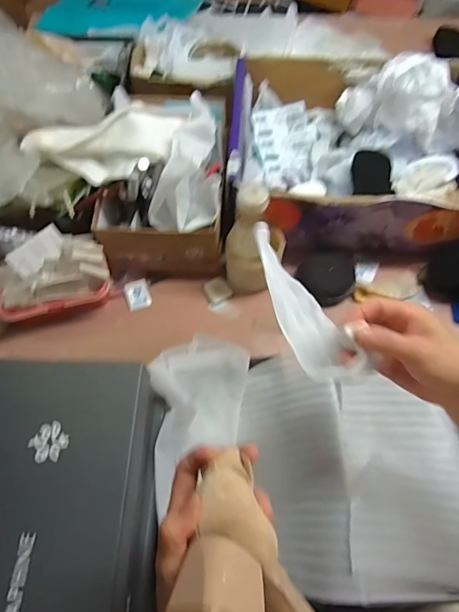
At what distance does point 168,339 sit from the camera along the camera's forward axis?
2.263 feet

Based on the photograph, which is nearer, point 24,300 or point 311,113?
point 24,300

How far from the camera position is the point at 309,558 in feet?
1.434

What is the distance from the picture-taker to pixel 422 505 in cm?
44.4

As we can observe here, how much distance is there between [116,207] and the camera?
2.277ft

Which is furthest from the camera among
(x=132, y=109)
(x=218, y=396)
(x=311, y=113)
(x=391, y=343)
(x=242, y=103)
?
(x=311, y=113)

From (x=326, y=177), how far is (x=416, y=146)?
6.36 inches

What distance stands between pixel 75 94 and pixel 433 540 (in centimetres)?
76.8

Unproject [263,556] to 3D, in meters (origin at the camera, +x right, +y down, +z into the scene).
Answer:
(0.023, 0.171, 0.275)

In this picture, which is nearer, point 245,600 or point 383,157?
point 245,600

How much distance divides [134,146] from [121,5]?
2.185ft

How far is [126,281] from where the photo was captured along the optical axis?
0.686 m

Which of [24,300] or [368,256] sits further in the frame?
[368,256]

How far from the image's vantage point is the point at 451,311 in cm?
65.9

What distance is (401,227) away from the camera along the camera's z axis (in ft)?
2.114

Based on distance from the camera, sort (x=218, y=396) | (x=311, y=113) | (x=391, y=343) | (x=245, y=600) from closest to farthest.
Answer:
(x=245, y=600) < (x=391, y=343) < (x=218, y=396) < (x=311, y=113)

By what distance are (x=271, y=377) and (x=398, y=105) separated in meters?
0.478

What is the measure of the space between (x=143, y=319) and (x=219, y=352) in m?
0.180

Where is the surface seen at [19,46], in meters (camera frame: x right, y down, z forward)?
(-0.319, -0.394, 0.640)

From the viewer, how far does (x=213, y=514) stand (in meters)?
0.278

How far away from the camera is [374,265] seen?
0.702m

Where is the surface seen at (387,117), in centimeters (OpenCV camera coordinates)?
(26.3, -31.3, 69.9)

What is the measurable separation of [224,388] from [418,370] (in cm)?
28.0
